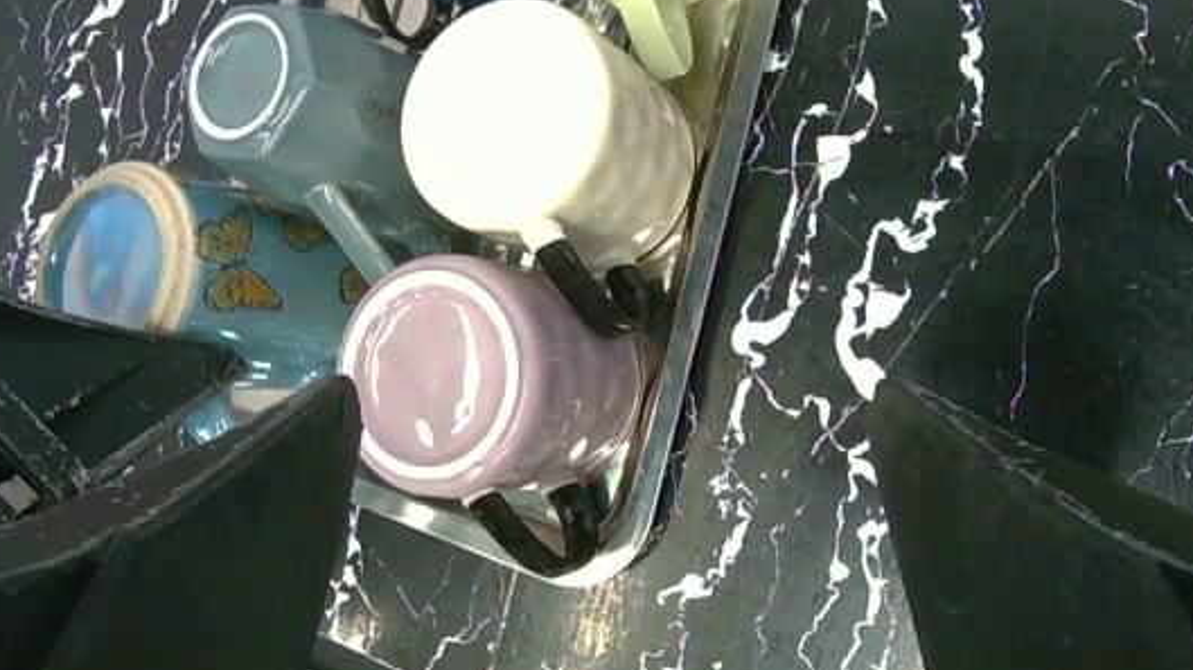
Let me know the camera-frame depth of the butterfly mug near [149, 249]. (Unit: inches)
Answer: 12.4 inches
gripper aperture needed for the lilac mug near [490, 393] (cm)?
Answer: 7.8 centimetres
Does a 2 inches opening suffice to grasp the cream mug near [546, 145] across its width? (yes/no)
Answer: No
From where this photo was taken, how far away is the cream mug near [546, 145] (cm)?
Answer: 29.1 centimetres
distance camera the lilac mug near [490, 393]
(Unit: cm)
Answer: 28.7 centimetres
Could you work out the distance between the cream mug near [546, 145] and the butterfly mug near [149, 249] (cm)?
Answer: 15.0 centimetres
